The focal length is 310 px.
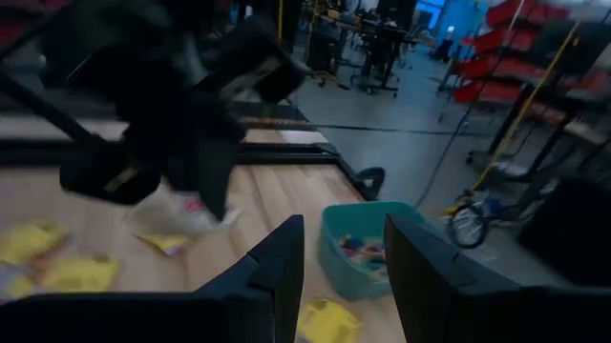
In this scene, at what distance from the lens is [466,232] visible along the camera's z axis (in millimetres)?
2098

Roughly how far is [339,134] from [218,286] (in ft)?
10.248

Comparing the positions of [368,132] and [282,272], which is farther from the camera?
[368,132]

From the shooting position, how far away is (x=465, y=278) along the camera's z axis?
2.42 inches

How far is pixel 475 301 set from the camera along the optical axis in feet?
0.175

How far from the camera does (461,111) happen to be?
467.8 cm

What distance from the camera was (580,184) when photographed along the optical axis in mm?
1924

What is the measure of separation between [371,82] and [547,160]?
274.5cm

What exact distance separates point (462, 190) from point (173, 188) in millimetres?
2943

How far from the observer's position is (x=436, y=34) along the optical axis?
4831mm

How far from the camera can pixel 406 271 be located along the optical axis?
82 mm

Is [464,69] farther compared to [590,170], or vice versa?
[464,69]

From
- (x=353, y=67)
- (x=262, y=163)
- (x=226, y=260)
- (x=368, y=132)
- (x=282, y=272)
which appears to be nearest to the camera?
(x=282, y=272)

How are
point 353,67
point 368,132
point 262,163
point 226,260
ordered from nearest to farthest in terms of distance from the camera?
point 226,260 < point 262,163 < point 368,132 < point 353,67

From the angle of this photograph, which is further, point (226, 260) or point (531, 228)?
point (531, 228)

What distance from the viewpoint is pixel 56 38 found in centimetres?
17.4

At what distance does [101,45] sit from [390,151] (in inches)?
122.49

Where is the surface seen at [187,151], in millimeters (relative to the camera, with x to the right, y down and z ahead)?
(-77, -14, 199)

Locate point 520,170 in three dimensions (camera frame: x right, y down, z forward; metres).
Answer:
(2.104, -0.032, 3.045)

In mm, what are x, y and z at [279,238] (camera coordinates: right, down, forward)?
(-8, 18, 83)

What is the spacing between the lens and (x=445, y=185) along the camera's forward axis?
2.765 m

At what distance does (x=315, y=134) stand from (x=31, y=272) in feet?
2.288

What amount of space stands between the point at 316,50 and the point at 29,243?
15.663ft
